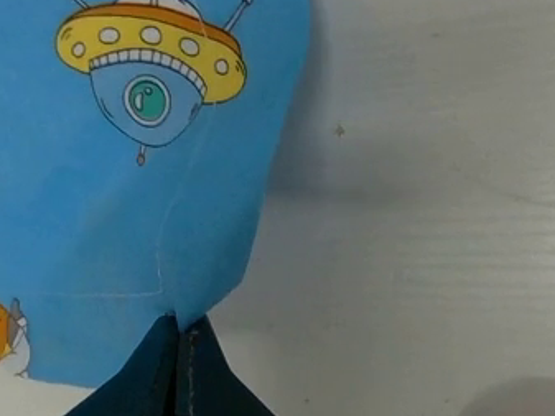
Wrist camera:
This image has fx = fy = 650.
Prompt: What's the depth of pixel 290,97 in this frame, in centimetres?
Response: 15.9

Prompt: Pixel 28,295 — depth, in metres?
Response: 0.215

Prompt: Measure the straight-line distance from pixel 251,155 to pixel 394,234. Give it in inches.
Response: 1.6

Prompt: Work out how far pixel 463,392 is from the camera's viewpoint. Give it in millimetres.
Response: 185

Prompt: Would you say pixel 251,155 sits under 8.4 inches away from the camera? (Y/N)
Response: Y

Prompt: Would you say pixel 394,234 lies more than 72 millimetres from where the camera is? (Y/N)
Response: Y

